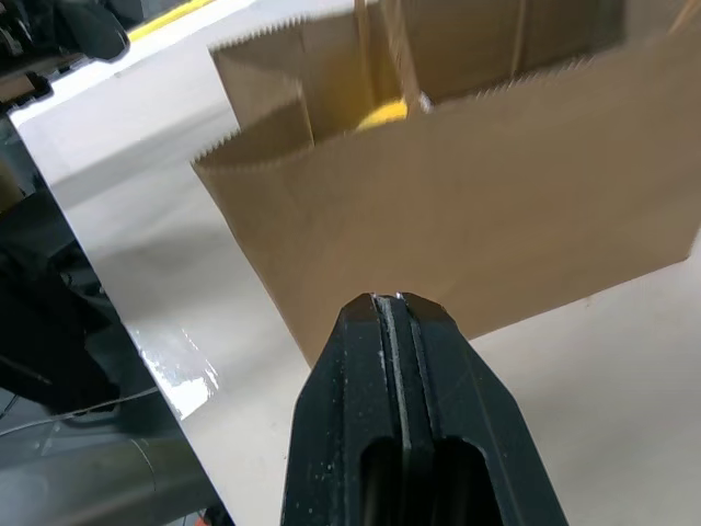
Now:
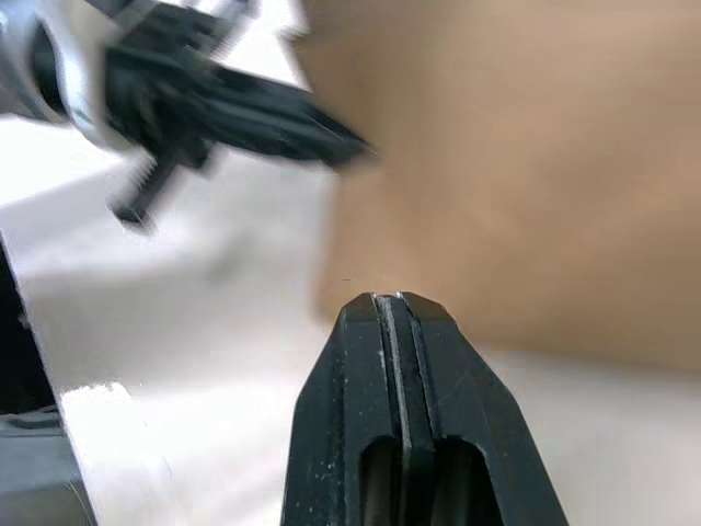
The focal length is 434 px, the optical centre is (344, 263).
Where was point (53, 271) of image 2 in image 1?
[112, 253]
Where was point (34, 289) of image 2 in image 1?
[99, 268]
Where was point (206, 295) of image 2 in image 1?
[228, 259]
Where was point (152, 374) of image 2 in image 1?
[192, 315]
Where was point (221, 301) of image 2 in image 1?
[239, 262]
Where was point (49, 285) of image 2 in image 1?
[110, 263]
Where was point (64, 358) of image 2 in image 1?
[127, 311]
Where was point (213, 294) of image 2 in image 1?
[233, 257]
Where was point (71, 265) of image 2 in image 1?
[125, 248]
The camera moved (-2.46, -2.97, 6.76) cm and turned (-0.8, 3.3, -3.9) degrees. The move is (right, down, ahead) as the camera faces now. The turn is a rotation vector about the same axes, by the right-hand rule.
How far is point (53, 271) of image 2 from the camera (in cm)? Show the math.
Match in image 1: (112, 253)
Lens distortion: small
Without the rotation = (112, 253) rotated by (0.8, -3.3, 3.9) degrees = (80, 229)
Shift in y = 229 - 271 = -42 px
Pixels from centre = 229 - 263 = -34 px
Depth = (focal length * move down - pixels from centre * move ahead) / shift = (434 * (-2.97) - (-34) * 6.76) / (-42) = (-1288.98 - (-229.84)) / (-42) = -1059.14 / (-42) = 25.2 cm
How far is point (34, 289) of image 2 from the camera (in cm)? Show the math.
Match in image 1: (99, 268)
Lens distortion: small
Without the rotation = (99, 268) rotated by (0.8, -3.3, 3.9) degrees = (65, 244)
Shift in y = 244 - 289 = -45 px
Pixels from centre = 244 - 263 = -19 px
Depth = (focal length * move down - pixels from centre * move ahead) / shift = (434 * (-2.97) - (-19) * 6.76) / (-45) = (-1288.98 - (-128.44)) / (-45) = -1160.54 / (-45) = 25.8 cm
